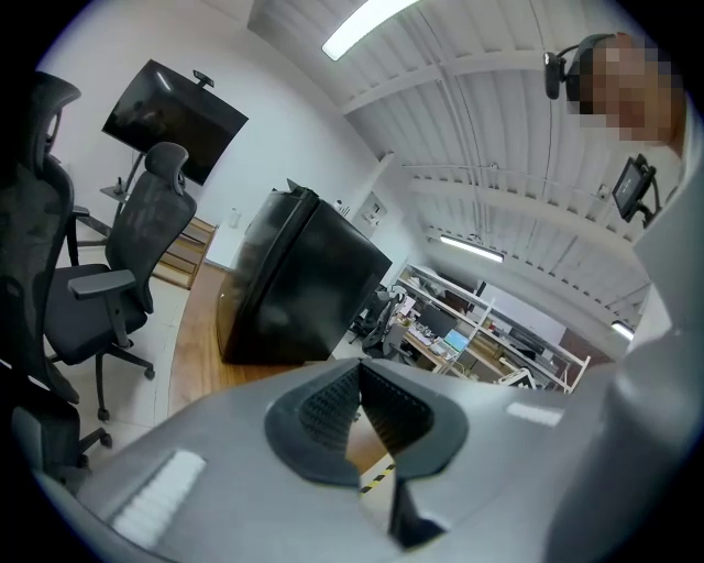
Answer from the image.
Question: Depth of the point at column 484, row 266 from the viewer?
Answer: approximately 10.6 feet

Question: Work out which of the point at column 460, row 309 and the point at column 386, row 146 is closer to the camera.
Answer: the point at column 386, row 146

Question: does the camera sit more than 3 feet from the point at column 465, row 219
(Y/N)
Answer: Y

